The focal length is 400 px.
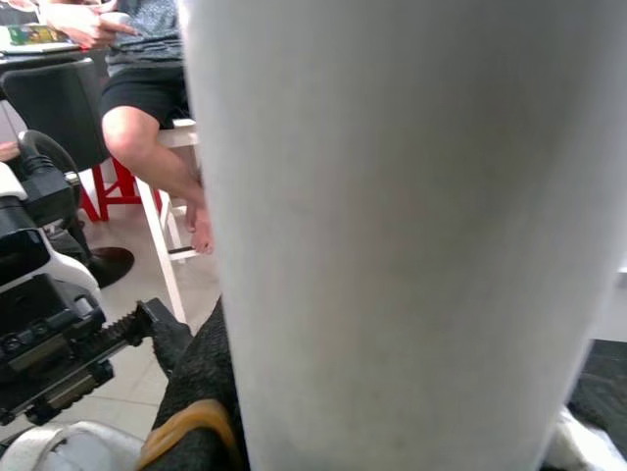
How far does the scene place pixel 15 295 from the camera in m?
0.169

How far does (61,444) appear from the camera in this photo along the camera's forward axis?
0.260 m

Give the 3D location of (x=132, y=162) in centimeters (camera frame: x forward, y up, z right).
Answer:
(98.9, 17.8, -46.1)

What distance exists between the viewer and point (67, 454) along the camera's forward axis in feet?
0.849

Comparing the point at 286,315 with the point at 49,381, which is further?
the point at 49,381

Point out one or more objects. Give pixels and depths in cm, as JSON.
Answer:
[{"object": "leg", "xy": [411, 245], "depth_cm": 3.5}]

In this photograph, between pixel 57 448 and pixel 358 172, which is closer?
pixel 358 172

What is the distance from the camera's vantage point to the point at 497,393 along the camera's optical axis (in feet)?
0.135

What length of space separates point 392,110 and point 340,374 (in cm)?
2.8

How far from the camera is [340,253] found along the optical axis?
0.037 m

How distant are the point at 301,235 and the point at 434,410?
2.5 centimetres

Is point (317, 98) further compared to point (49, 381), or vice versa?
point (49, 381)

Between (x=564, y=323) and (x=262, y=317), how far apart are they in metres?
0.031

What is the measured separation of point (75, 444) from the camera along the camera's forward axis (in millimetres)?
262

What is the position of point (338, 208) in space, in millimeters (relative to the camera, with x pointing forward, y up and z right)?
(35, 2, 2)

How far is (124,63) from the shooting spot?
1.090 m

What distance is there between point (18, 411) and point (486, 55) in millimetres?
225

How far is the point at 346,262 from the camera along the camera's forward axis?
1.46 inches
